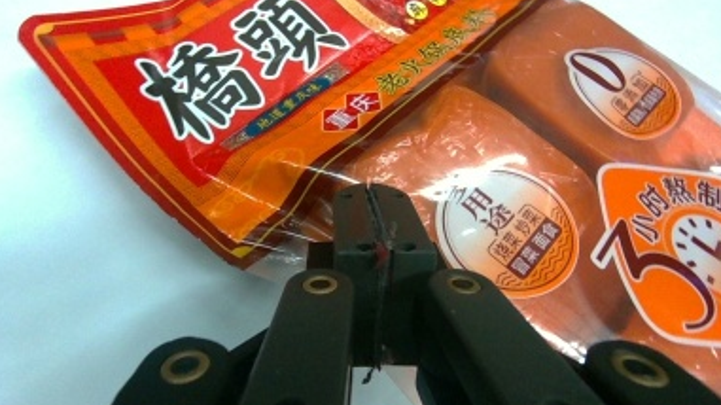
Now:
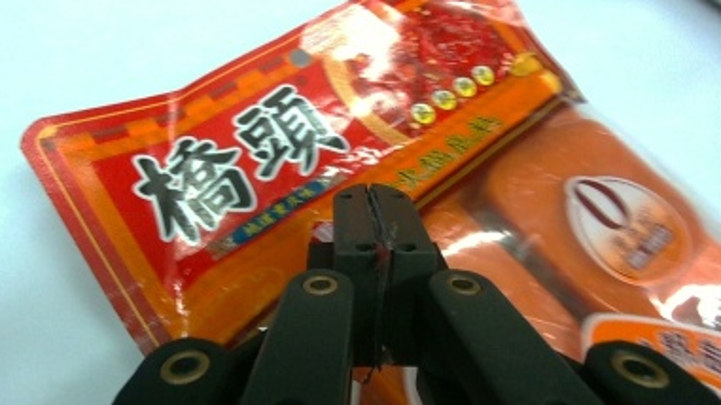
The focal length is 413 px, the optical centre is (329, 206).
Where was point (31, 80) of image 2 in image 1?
out of view
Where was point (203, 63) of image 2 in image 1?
out of view
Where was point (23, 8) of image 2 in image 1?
out of view
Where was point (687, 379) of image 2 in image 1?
on the gripper
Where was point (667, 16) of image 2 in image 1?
out of view
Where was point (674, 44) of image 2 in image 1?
out of view
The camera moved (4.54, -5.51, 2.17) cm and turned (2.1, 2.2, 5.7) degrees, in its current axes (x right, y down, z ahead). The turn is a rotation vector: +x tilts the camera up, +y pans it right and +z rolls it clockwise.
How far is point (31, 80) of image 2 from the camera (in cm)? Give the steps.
Same point in image 1: out of view, so can't triangulate
Depth ≈ 15.0 cm
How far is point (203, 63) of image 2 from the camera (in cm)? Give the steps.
Same point in image 1: out of view, so can't triangulate
Depth ≈ 16.3 cm
